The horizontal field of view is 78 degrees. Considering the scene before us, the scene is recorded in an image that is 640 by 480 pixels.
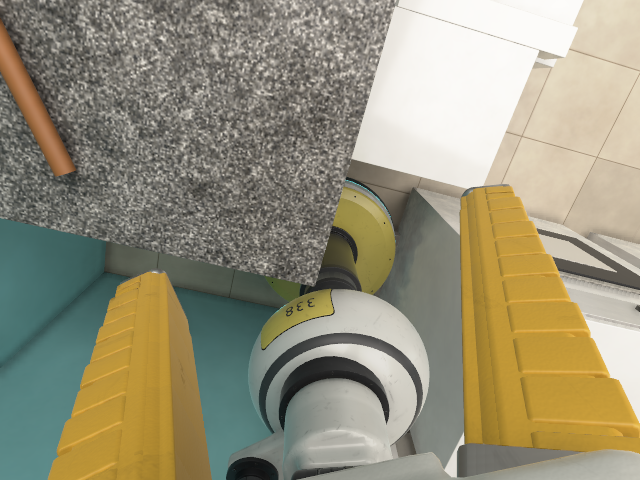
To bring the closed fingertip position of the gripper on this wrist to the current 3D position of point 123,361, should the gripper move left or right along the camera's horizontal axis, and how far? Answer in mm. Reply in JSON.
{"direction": "left", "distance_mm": 50}

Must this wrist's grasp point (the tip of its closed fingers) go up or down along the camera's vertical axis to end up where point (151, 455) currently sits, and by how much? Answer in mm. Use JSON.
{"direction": "down", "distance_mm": 32}

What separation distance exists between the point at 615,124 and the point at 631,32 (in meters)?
0.29

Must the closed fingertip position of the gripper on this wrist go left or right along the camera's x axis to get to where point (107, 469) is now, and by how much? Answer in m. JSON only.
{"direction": "left", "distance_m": 0.037}

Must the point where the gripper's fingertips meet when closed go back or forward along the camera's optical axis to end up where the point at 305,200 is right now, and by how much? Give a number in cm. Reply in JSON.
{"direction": "forward", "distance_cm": 38.4}

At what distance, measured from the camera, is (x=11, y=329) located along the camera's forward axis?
3.488ft

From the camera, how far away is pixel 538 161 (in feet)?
4.79

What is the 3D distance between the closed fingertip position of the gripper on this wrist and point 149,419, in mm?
97

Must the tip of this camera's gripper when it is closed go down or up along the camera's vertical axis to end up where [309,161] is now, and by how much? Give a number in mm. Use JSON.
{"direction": "up", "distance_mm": 113}

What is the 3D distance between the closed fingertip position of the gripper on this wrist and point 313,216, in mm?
395

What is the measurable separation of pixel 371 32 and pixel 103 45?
0.32m

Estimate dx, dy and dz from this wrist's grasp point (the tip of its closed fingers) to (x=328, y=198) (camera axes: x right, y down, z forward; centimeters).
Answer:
(1.3, -6.5, 38.4)

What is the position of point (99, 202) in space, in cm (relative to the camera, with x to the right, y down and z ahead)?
(-30.3, -5.1, 54.7)

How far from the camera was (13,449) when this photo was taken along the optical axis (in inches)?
34.34

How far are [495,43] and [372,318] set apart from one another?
0.64 metres

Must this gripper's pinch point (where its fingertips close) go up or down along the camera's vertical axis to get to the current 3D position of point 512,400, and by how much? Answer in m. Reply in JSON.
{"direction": "down", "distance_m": 0.018}

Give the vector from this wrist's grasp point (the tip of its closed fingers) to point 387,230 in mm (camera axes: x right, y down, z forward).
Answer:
(215, -38, 1094)

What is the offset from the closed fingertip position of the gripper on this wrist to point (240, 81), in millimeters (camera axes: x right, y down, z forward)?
(-97, -204, 326)

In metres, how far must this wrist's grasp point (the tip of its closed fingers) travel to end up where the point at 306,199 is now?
0.39

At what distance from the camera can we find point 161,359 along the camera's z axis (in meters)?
0.10
